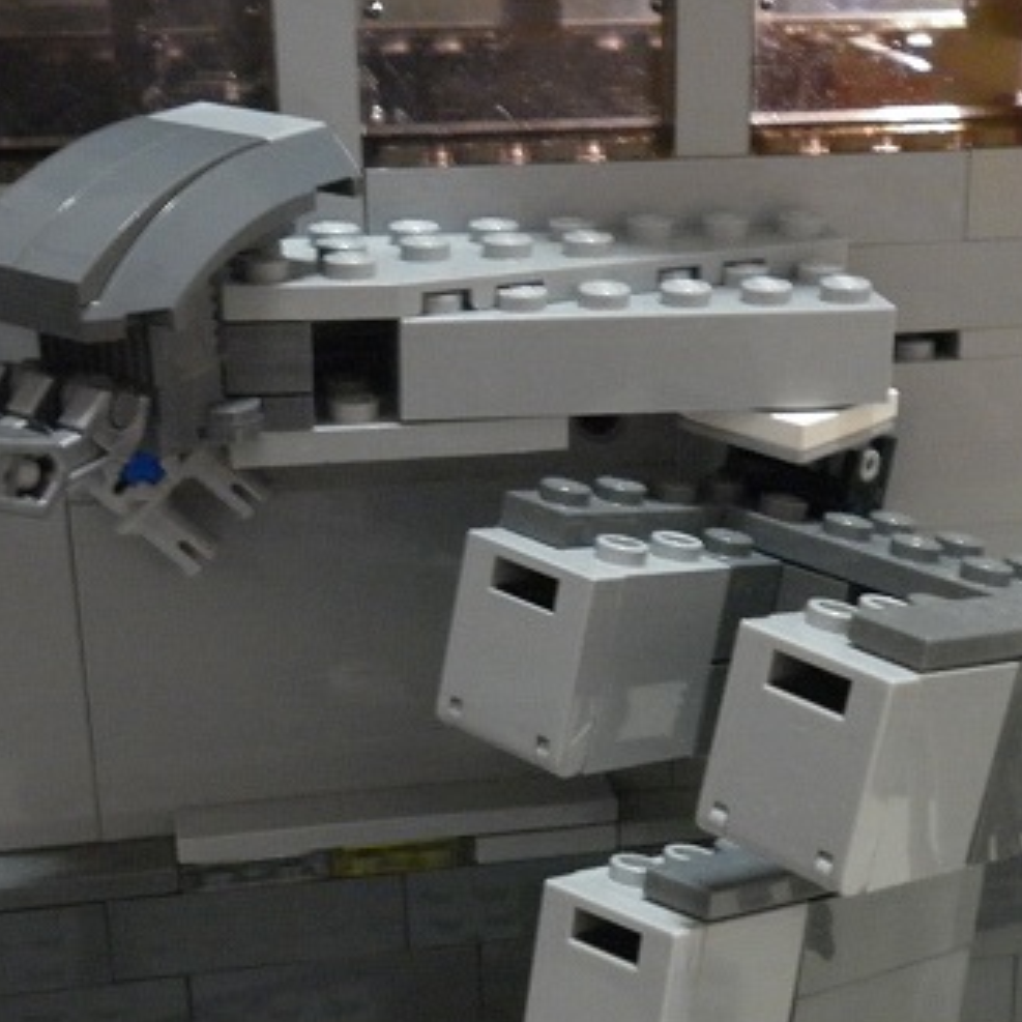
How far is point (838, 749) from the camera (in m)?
0.172
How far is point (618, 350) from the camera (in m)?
0.199
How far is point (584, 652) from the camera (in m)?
0.191
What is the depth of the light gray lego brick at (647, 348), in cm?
20.5
